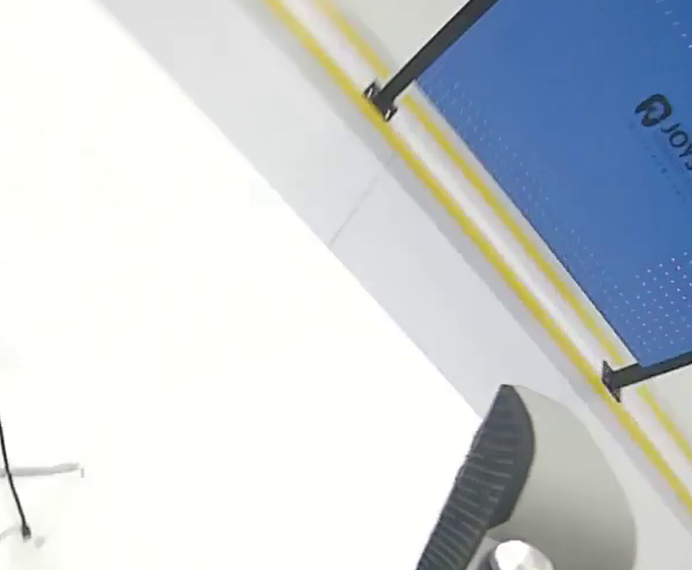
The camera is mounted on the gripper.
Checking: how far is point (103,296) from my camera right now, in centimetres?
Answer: I'd say 39.3 centimetres.
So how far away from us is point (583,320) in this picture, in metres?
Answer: Somewhere near 2.411 metres.
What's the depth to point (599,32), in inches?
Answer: 70.0 inches from the camera.
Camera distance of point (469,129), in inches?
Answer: About 80.5 inches.
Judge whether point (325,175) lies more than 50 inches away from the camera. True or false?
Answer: true
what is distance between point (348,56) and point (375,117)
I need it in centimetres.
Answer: About 21.7 centimetres, straight-line.
